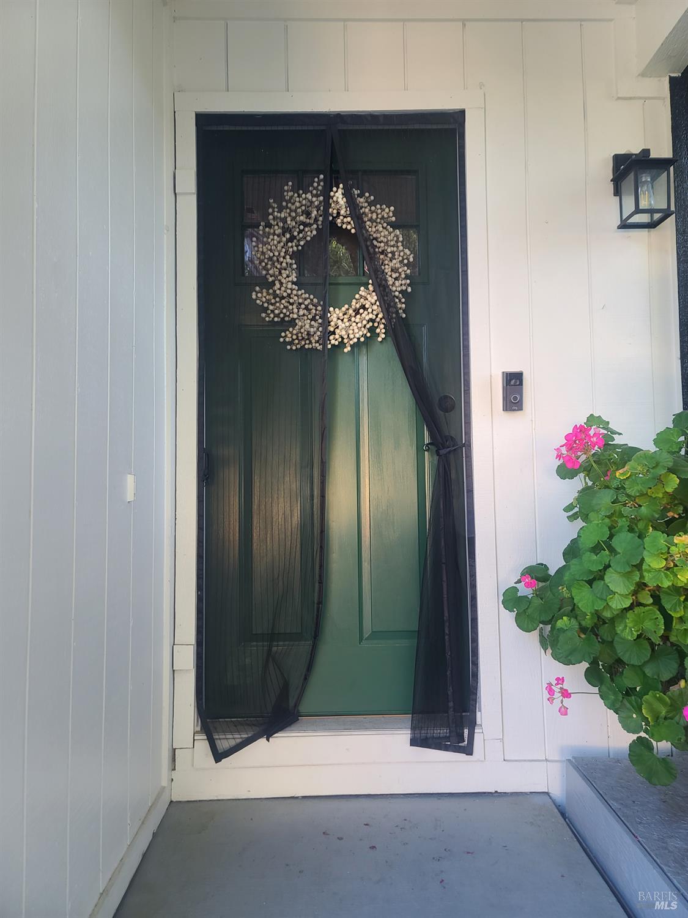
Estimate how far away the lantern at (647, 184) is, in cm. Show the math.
Edges: (643, 149), (643, 229)
True span ≈ 25.8 cm
Span in pixels = 229 - 149 = 80 px
Focal length ≈ 660 px
Depth = focal length · true span / span in pixels = 660 · 25.8 / 80 = 212.8 cm
